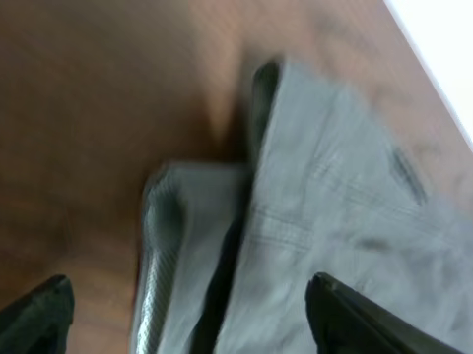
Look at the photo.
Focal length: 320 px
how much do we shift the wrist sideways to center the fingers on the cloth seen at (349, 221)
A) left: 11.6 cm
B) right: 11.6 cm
B) right: 11.6 cm
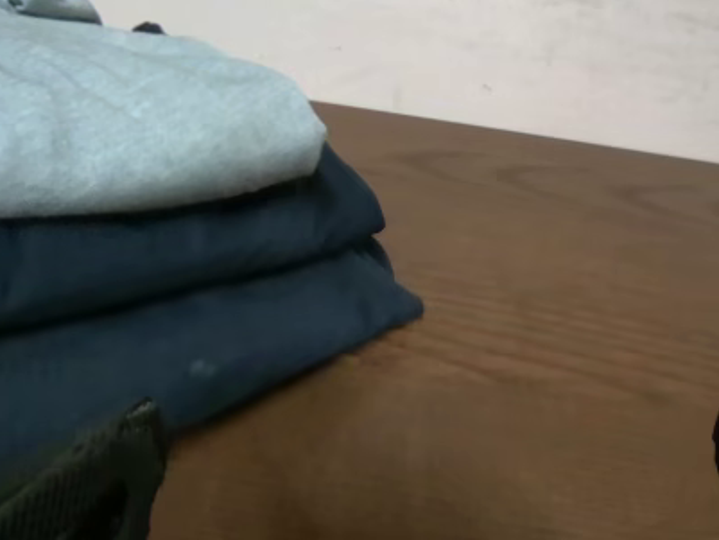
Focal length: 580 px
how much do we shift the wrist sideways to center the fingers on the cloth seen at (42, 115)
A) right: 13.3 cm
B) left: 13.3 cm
B) left: 13.3 cm
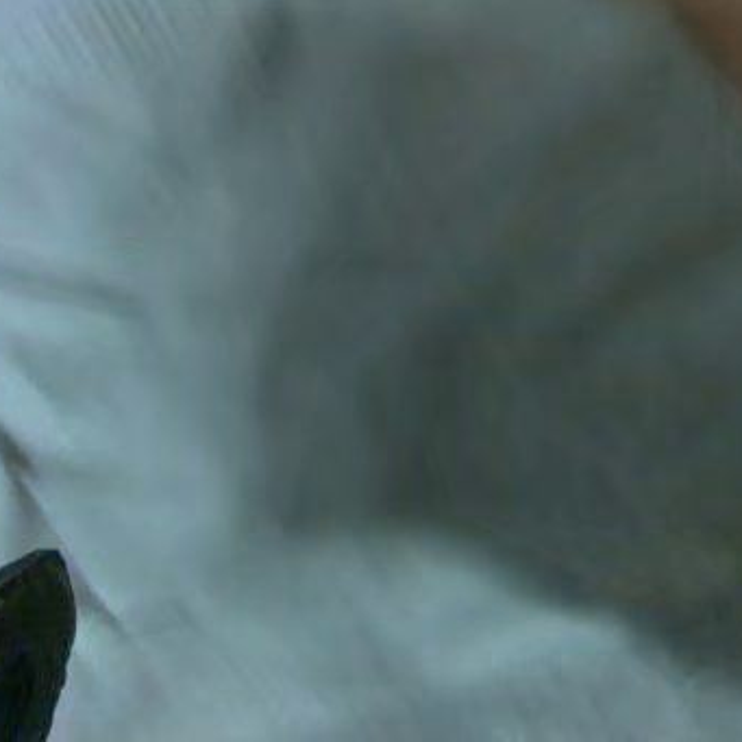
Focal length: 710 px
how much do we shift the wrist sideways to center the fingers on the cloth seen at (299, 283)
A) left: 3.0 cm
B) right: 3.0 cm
A) left: 3.0 cm
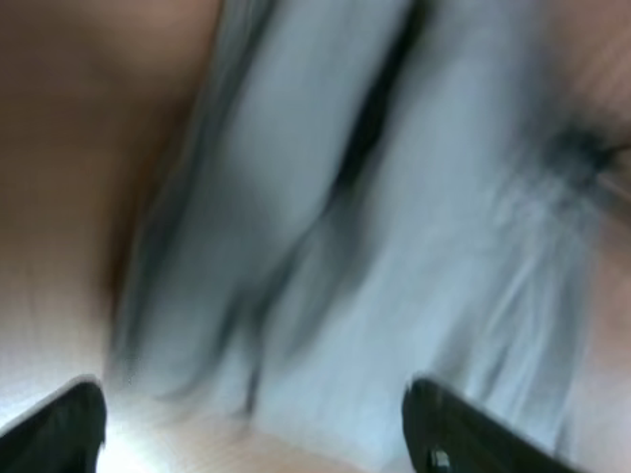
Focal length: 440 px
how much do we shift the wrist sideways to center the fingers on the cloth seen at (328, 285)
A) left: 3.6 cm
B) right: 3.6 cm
B) right: 3.6 cm
